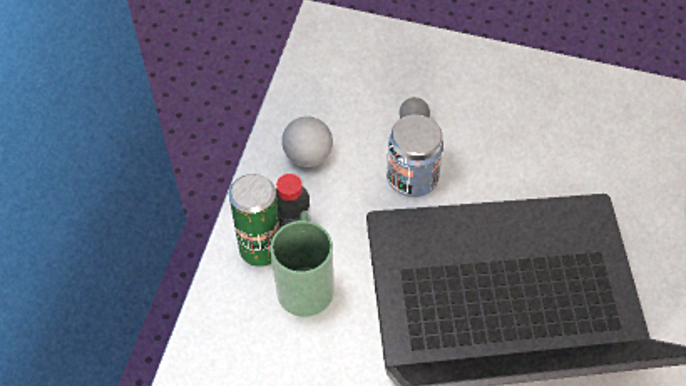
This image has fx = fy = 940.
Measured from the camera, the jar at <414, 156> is 1179 millimeters away.
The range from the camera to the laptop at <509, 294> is 1161 millimeters.
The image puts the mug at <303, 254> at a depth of 1169 millimeters.
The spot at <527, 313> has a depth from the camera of 1147 millimeters.
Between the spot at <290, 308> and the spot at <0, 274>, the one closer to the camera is the spot at <290, 308>.
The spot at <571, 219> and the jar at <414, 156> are 231 millimeters apart.
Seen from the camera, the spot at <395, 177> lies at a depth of 1232 millimeters.
